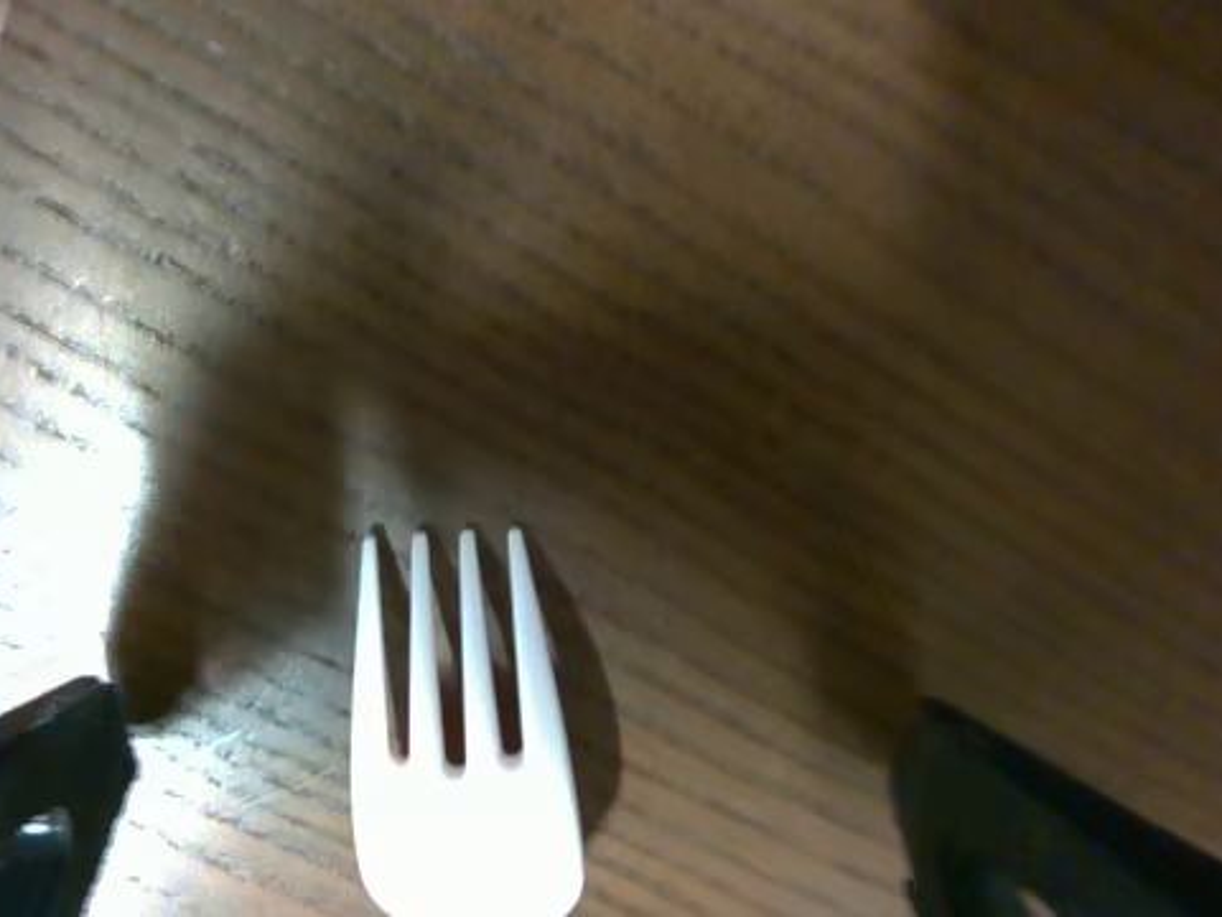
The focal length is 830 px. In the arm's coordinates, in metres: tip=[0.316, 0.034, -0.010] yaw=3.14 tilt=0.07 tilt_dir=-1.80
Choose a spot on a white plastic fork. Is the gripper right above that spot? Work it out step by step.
White plastic fork: at (464, 829)
Where the gripper would land: (497, 758)
Error right in the image ≈ -0.004 m
Error up in the image ≈ -0.006 m
Image right, in the arm's axes = (cos(yaw), sin(yaw)) = (cos(3.14), sin(3.14)) = (-1.000, 0.002)
Image up, in the arm's axes = (-sin(yaw), cos(yaw)) = (-0.002, -1.000)
Move = error right × image right + error up × image up = -0.004 × (-1.000, 0.002) + (-0.006) × (-0.002, -1.000) = (0.004, 0.006) m
Target = tip + move = (0.316, 0.034) + (0.004, 0.006) = (0.320, 0.040) m
Length of the move = √(0.004² + 0.006²) = 0.007 m
Lined up (within 0.02 m)? 0.007 < 0.02, so yes
